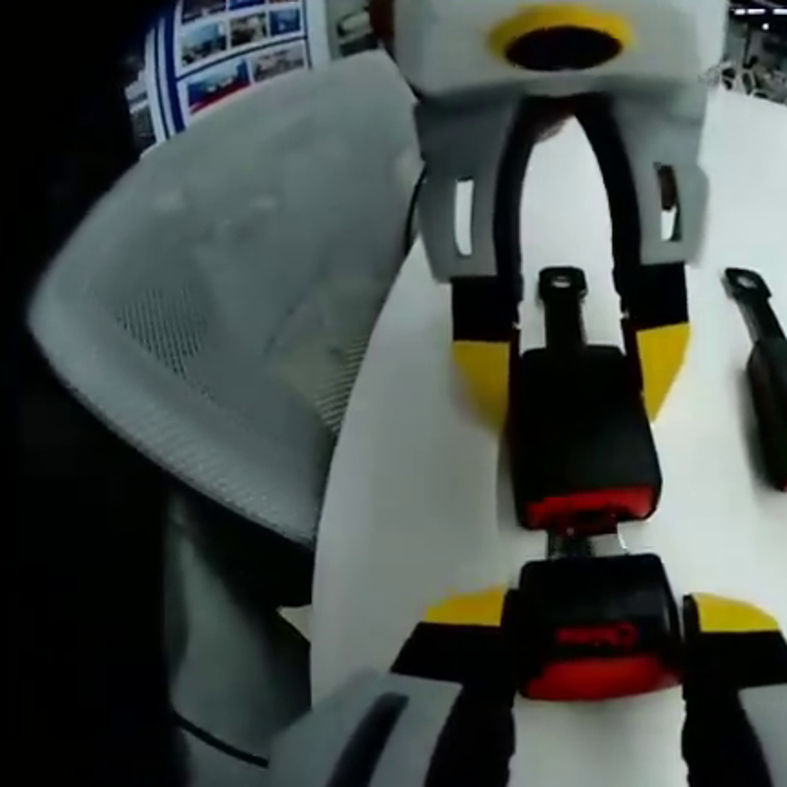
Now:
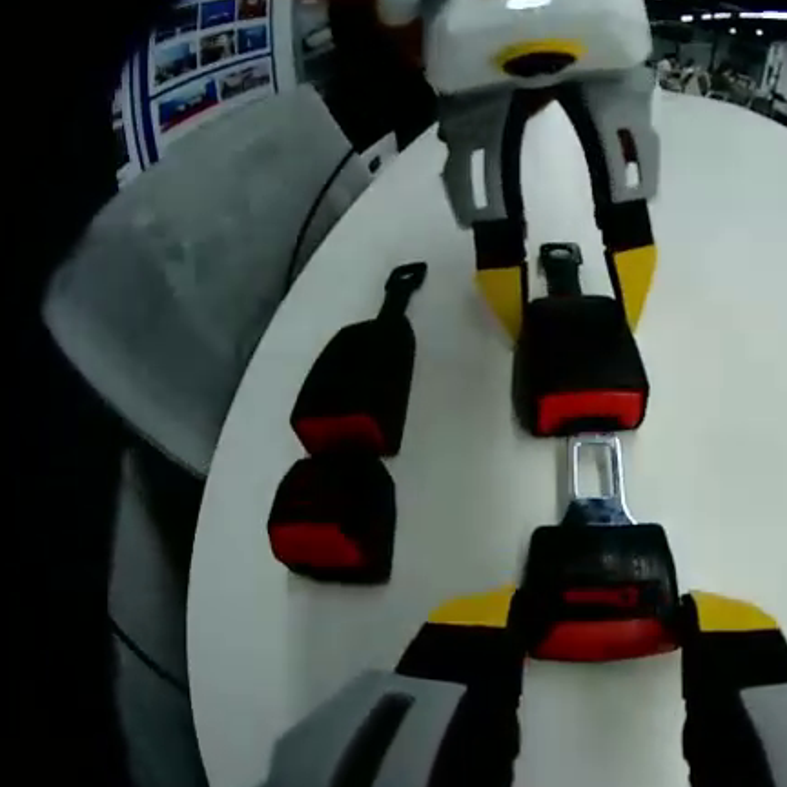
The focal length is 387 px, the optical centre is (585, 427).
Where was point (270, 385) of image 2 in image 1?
[401, 410]
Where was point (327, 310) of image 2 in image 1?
hidden
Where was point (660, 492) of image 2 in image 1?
out of view
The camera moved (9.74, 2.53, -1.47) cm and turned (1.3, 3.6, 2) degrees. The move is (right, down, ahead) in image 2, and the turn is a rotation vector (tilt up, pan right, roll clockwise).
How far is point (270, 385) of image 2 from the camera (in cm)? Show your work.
Match in image 1: (401, 410)
Lens distortion: too large to triangulate
Estimated depth ≈ 18.2 cm
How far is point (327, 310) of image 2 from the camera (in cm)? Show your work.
Match in image 1: hidden, so can't triangulate
Estimated depth ≈ 22.1 cm
